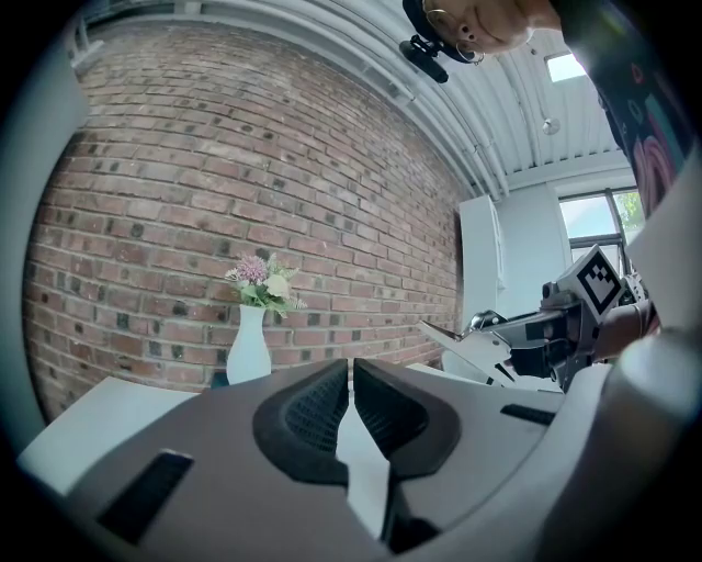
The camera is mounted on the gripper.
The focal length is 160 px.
**Question:** As seen in the photo, which lies farther from the camera: the point at 235,347 or the point at 244,206?
**Answer:** The point at 244,206

**Question:** Depth reading at the point at 310,386 in centimetres?
**Answer:** 6.6cm

**Question:** Taking depth into account, what's the distance between the point at 267,281 and the point at 419,135 in centimetres?
**Answer:** 166.6cm

**Question:** Between the point at 216,201 and the point at 267,281, what's closest to the camera?
**Answer:** The point at 267,281

**Question:** Find the depth of the point at 419,135. [centimetres]
**Answer:** 110.9cm

**Question:** Estimate how far from the lens the point at 225,220 is. [centimetres]
**Answer:** 39.2cm

**Question:** Using depth, how far is the point at 310,386 from the point at 235,347 in centimetres?
**Answer:** 35.8cm

